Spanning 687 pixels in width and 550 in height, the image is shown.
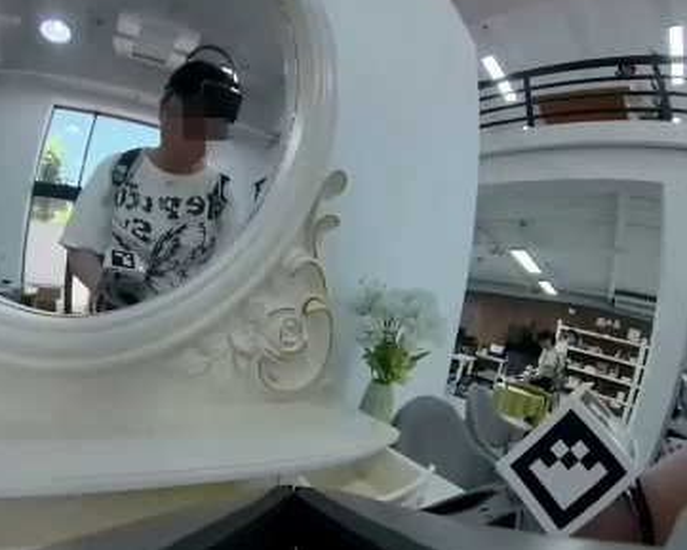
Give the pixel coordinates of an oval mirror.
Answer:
(105, 147)

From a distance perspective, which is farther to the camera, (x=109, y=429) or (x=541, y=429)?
(x=109, y=429)

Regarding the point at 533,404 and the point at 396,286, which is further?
the point at 533,404

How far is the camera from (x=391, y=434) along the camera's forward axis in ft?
1.046

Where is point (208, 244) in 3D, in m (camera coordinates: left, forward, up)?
(0.143, 0.294, 0.038)

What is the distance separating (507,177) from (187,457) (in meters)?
3.174

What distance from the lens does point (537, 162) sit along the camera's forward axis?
97.00 inches

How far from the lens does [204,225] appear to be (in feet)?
0.972

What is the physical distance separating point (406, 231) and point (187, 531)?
582 millimetres

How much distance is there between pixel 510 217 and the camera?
139.89 inches

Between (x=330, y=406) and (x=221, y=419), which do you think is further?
(x=330, y=406)

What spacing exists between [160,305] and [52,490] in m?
0.187

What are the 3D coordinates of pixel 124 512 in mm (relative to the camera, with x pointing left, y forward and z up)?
(212, 167, -224)

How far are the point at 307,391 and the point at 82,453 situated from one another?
28.7 cm

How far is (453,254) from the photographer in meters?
0.774

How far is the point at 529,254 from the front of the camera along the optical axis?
4282mm

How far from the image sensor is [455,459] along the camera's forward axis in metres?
0.683

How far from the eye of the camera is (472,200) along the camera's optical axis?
865 millimetres
